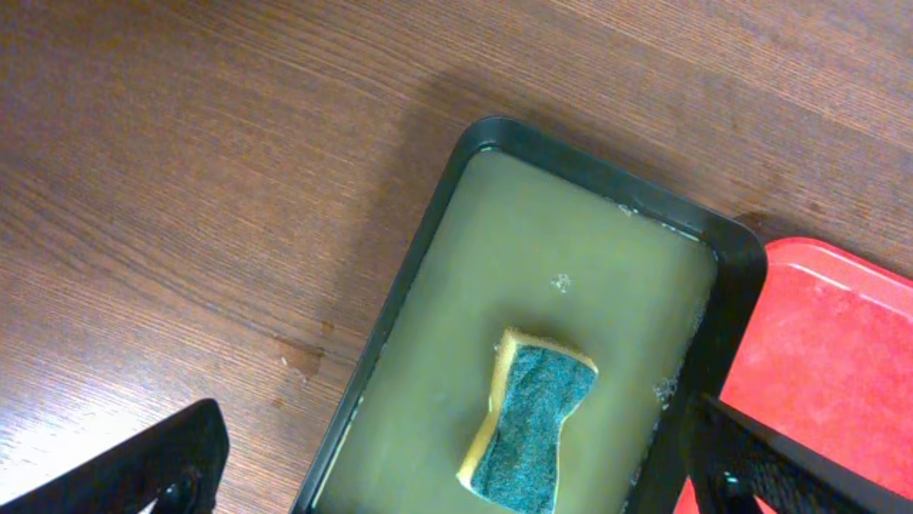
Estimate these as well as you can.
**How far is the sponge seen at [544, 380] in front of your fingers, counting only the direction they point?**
5.1 in

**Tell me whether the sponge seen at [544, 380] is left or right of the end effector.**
right

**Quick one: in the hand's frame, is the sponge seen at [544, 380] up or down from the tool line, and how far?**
4.0 in down

